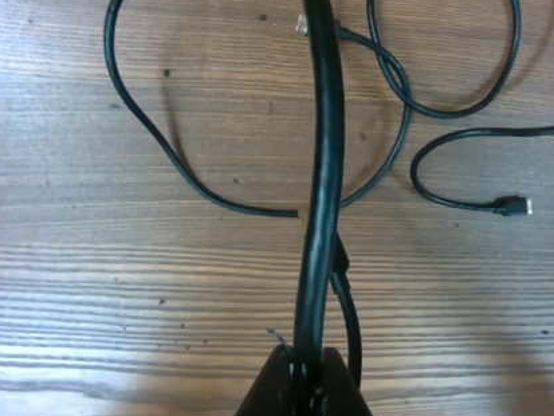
1. What's the camera's distance to the spot at pixel (501, 270) (centimeters)?
It's about 37 centimetres away.
2. How far from the camera would you say the spot at pixel (455, 393) is (centimeters)?
40 centimetres from the camera.
3. Depth estimate for the spot at pixel (275, 195), please. [centimeters]
I'd estimate 34 centimetres.
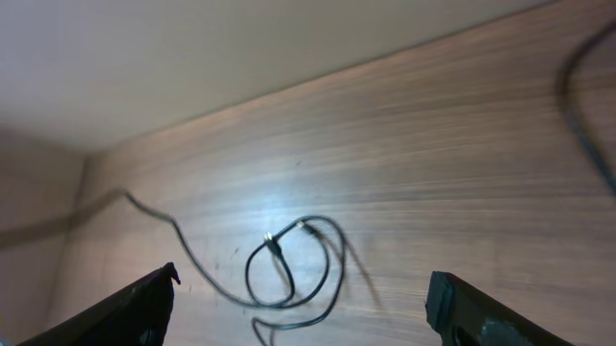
4. What's the camera's distance to the spot at pixel (418, 272) (centimeters)?
It's about 39 centimetres away.
5. How far from the camera would you say the spot at pixel (403, 247) is (centimeters)?
40 centimetres from the camera.
6. Depth estimate for the spot at pixel (112, 20), please. [centimeters]
I'd estimate 45 centimetres.
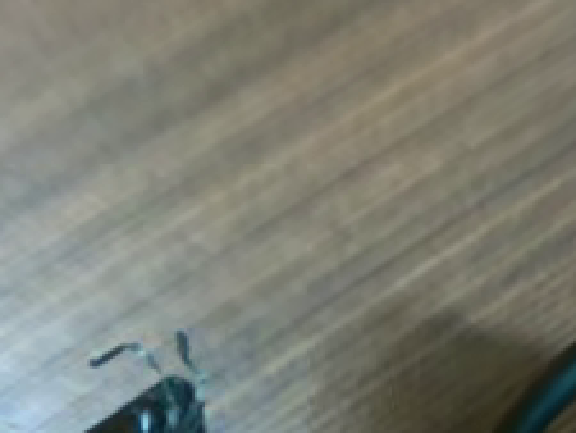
7. What's the camera's distance to the spot at pixel (47, 65) (centimeters)?
It's about 16 centimetres away.
8. How far from the camera would you say the spot at pixel (55, 155) is (centimeters)?
15 centimetres from the camera.
9. Depth estimate for the spot at pixel (439, 149), please. [centimeters]
I'd estimate 14 centimetres.
